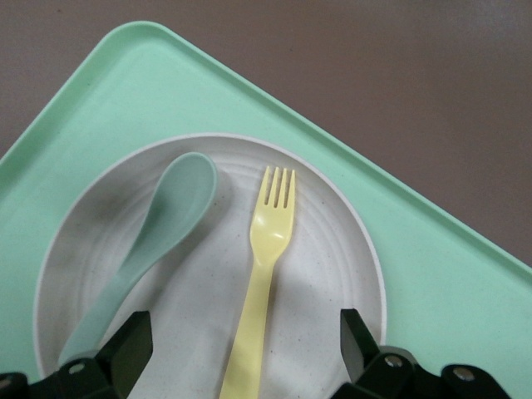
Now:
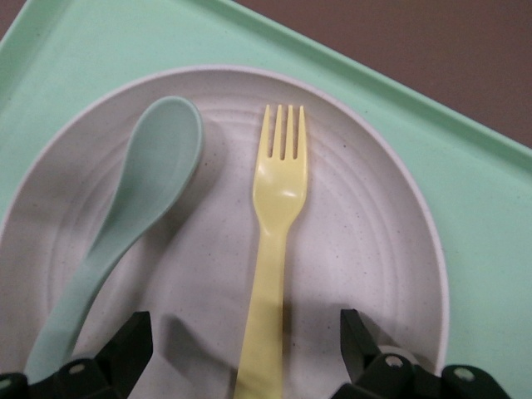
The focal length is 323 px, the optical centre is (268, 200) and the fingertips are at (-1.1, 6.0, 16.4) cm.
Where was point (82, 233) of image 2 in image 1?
[110, 248]
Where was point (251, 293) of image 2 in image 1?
[242, 309]
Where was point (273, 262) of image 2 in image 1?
[261, 286]
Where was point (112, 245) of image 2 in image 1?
[139, 262]
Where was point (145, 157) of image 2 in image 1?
[169, 196]
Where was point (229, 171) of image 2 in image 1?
[232, 211]
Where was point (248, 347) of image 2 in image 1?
[236, 350]
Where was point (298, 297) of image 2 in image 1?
[278, 314]
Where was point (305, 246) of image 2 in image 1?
[287, 275]
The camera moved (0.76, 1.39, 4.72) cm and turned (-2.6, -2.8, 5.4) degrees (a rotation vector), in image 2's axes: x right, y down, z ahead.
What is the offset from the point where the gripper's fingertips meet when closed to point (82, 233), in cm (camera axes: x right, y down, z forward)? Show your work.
Match in image 1: (110, 248)
Lens distortion: small
Without the rotation = (110, 248) rotated by (2.6, 2.8, -5.4) degrees = (134, 246)
Shift in x = 134 - 82 = 52 px
Pixels from centre = 134 - 268 = -134 px
Depth = (focal length * move right - pixels from centre * move ahead) / shift = (323 * 0.76 - (-134) * 4.72) / 52 = (245.48 - (-632.48)) / 52 = 877.96 / 52 = 16.9 cm
Right of the camera = (x - centre x) * depth / focal length = (82 - 268) * 16.9 / 323 = -9.7 cm
Down from the camera = (y - centre y) * depth / focal length = (233 - 200) * 16.9 / 323 = 1.7 cm
From the fingertips = (right, down, depth) - fingertips = (-9.7, 1.7, 16.9) - (-1.1, 6.0, 16.4) = (-8.6, -4.3, 0.5) cm
Would the fingertips close on that exact spot? no
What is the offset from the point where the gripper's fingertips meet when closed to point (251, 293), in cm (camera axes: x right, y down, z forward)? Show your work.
Match in image 1: (242, 309)
Lens distortion: small
Without the rotation = (242, 309) rotated by (2.6, 2.8, -5.4) degrees = (268, 294)
Shift in x = 268 - 251 = 17 px
Pixels from centre = 268 - 268 = 0 px
Depth = (focal length * move right - pixels from centre * move ahead) / shift = (323 * 0.76 - 0 * 4.72) / 17 = (245.48 - 0) / 17 = 245.48 / 17 = 14.4 cm
Right of the camera = (x - centre x) * depth / focal length = (251 - 268) * 14.4 / 323 = -0.8 cm
Down from the camera = (y - centre y) * depth / focal length = (293 - 200) * 14.4 / 323 = 4.1 cm
From the fingertips = (right, down, depth) - fingertips = (-0.8, 4.1, 14.4) - (-1.1, 6.0, 16.4) = (0.3, -1.9, -2.0) cm
Would the fingertips close on that exact spot? no
